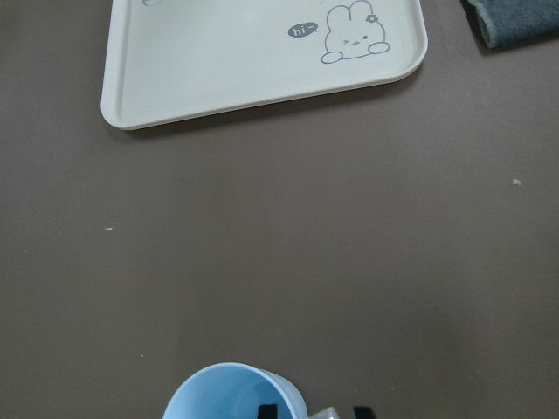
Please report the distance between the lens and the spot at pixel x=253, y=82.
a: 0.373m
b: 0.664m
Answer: a: 0.373m
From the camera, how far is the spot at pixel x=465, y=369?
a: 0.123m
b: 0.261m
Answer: b: 0.261m
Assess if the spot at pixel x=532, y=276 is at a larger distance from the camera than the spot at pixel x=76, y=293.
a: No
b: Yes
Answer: a: No
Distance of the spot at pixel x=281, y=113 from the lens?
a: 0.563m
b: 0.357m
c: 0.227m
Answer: b: 0.357m
